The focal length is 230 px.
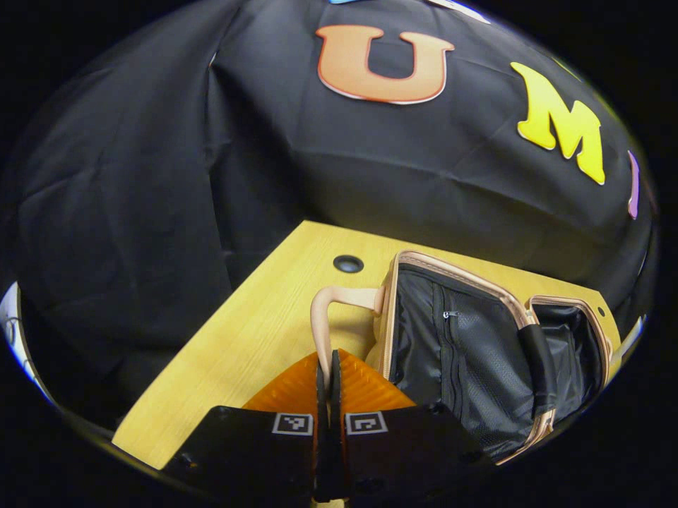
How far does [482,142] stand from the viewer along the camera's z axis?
0.30 metres

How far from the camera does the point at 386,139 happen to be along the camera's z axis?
347 mm

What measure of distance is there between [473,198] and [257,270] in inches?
16.11

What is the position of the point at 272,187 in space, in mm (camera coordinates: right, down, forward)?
(-140, -161, 440)

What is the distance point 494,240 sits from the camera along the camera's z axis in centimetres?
39.8

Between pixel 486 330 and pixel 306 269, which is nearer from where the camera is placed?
pixel 486 330

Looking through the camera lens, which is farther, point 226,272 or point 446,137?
point 226,272

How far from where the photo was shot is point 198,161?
34.8cm

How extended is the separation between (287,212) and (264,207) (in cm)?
5.3

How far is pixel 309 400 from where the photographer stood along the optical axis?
7.9 centimetres

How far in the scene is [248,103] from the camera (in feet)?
1.08

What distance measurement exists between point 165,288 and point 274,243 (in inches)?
11.28

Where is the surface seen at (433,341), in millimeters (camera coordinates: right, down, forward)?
(93, 97, 189)

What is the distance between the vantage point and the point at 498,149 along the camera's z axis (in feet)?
0.97

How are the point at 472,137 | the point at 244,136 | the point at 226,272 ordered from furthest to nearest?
the point at 226,272, the point at 244,136, the point at 472,137

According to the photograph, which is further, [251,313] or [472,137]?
[472,137]

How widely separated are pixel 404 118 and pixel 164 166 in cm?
45.0

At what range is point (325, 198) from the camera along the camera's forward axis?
1.432 ft

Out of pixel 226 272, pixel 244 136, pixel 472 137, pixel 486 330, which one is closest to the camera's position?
pixel 486 330

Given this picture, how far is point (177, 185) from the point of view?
0.33 metres

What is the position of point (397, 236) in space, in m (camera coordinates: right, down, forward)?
(0.123, -0.041, 0.452)

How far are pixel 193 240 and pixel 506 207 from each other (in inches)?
25.61

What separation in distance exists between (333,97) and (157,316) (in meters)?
0.63
